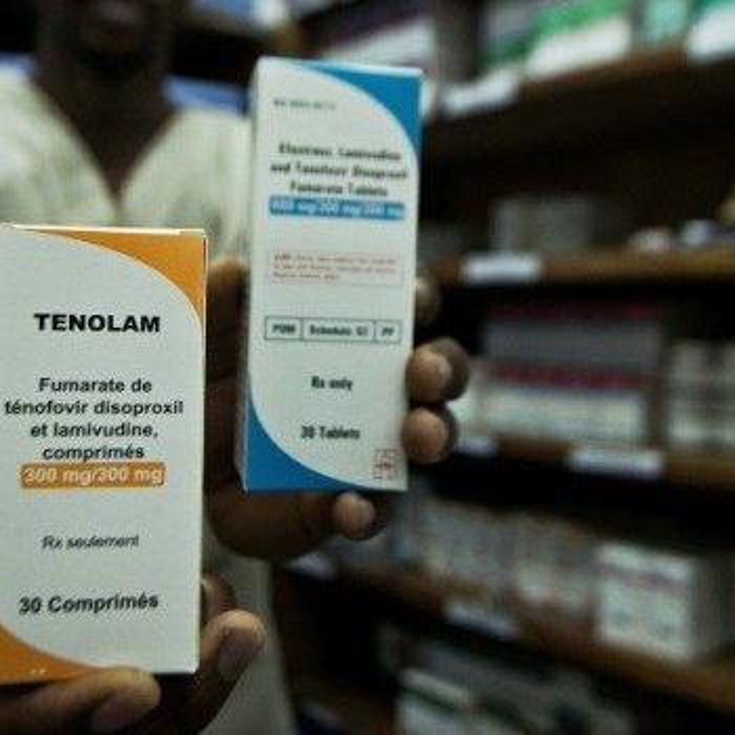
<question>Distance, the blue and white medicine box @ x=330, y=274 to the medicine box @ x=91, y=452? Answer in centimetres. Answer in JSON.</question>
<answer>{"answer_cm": 8.5}</answer>
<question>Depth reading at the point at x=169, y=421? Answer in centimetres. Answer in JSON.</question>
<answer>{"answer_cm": 26.8}</answer>
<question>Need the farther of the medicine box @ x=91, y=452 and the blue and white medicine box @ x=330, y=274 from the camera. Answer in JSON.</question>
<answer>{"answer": "blue and white medicine box"}</answer>
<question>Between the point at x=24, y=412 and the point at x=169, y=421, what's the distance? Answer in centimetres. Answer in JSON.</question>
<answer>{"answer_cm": 3.3}</answer>
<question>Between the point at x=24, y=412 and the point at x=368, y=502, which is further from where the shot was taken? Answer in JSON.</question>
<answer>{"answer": "point at x=368, y=502"}</answer>
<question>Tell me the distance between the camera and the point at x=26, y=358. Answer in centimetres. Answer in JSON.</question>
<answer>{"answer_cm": 26.2}</answer>
